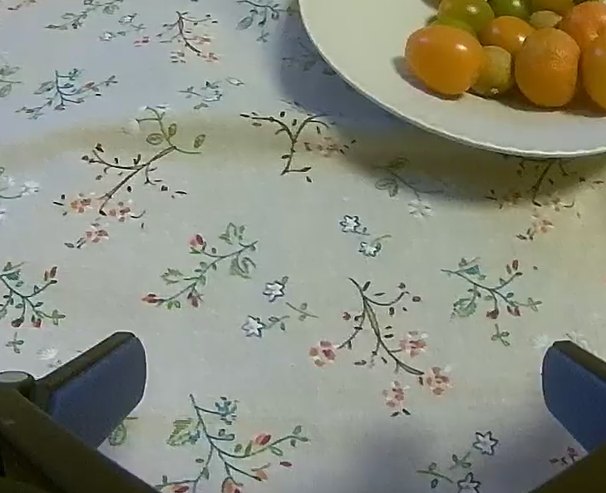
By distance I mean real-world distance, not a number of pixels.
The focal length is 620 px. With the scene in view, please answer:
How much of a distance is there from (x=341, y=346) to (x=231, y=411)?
5.0cm

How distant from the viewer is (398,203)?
27.7cm

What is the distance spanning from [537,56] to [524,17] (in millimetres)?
62

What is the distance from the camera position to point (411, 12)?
32.7 centimetres

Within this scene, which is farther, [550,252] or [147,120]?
[147,120]

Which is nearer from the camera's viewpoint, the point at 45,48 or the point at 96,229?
the point at 96,229

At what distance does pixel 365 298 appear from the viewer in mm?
252

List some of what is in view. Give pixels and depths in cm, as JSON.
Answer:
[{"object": "floral tablecloth", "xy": [231, 214], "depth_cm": 27.5}, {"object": "white ribbed plate", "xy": [364, 31], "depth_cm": 30.4}]

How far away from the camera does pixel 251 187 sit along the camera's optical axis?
28.2 cm

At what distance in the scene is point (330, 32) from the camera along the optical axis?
0.937 feet

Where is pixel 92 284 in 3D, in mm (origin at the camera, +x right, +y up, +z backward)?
(-90, -17, -254)

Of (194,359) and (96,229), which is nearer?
(194,359)

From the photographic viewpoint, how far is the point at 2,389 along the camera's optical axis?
0.09 metres

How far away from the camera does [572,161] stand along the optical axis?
0.29 meters

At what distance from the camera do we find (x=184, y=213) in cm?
27.5

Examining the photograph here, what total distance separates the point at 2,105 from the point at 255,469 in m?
0.24

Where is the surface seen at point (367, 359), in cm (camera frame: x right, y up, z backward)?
(2.5, -4.4, -23.7)

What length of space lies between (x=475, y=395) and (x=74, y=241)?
182 millimetres
